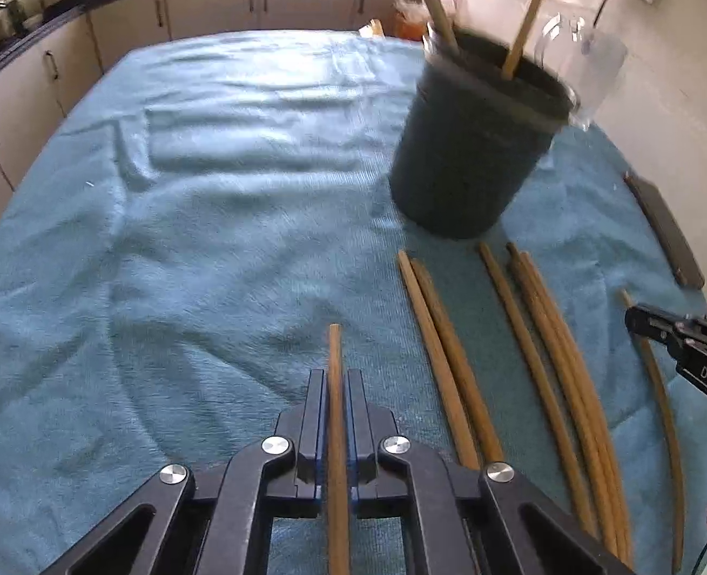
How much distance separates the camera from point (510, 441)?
0.131m

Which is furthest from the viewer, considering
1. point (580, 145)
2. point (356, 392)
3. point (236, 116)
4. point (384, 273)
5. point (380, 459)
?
point (580, 145)

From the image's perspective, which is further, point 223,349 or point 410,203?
point 410,203

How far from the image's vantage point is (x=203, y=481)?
6.3cm

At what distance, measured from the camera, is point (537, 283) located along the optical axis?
0.177 meters

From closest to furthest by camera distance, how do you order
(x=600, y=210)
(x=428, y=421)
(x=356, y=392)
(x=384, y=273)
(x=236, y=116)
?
(x=356, y=392) < (x=428, y=421) < (x=384, y=273) < (x=236, y=116) < (x=600, y=210)

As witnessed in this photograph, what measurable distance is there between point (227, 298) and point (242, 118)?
0.156 m

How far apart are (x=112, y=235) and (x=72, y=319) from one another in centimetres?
5.5

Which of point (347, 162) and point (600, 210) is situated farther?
point (600, 210)

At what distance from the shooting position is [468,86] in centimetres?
11.2

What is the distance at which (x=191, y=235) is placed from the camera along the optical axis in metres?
0.160

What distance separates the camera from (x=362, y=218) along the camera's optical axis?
0.183 m

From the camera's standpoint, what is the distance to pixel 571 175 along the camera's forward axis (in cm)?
26.2

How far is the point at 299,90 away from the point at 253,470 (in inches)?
11.34

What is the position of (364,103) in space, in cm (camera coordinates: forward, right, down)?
(25.4, 1.1, -15.8)

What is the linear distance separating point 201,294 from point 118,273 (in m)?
0.052

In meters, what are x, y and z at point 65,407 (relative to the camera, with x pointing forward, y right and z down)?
(0.102, -0.132, 0.055)

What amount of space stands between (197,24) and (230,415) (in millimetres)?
1445

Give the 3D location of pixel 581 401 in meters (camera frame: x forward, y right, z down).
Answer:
(0.141, 0.124, 0.060)

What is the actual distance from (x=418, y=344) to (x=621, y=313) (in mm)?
170

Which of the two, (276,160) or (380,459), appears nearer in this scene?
(380,459)

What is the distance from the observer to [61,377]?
109 millimetres

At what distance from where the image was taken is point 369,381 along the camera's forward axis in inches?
5.44
